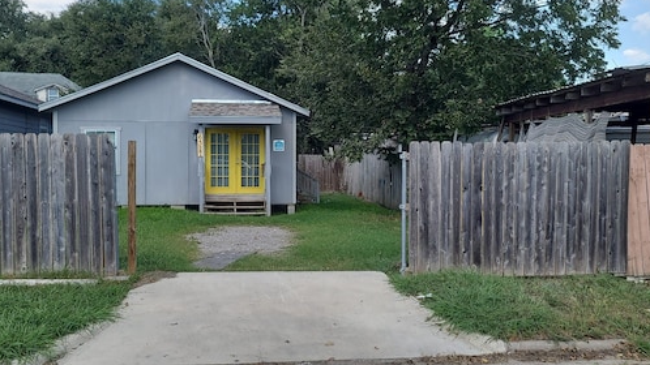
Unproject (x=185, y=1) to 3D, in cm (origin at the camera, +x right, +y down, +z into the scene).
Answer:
(-855, -1111, 3378)

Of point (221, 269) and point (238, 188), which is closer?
point (221, 269)

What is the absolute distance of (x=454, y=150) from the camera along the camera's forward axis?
7.49m

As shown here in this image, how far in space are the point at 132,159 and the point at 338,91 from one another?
32.2 feet

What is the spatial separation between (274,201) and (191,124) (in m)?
3.38

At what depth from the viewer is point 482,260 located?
7506mm

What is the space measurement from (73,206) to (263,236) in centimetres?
528

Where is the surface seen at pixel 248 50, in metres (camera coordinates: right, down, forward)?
(-4.48, -7.77, 32.43)

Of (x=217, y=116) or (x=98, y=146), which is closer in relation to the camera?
(x=98, y=146)

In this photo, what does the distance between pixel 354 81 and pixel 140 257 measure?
9.28 metres

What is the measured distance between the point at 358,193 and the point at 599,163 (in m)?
17.0

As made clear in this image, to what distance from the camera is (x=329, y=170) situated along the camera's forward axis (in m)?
28.8

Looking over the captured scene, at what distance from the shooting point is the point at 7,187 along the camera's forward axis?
6.87 m

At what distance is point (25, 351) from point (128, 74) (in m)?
12.5

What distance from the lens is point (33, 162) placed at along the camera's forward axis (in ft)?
22.7

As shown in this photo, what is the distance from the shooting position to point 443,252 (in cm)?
749

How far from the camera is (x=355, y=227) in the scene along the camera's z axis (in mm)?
13152

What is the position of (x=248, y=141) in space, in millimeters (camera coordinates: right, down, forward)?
(-2305, -1242, 16761)

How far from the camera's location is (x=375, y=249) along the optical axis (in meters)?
9.78

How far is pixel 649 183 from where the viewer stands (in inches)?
296

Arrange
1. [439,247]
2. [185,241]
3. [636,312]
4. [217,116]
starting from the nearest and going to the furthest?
[636,312]
[439,247]
[185,241]
[217,116]

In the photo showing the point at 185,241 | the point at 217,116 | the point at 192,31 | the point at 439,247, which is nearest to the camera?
the point at 439,247

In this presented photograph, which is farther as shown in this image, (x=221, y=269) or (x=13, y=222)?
(x=221, y=269)
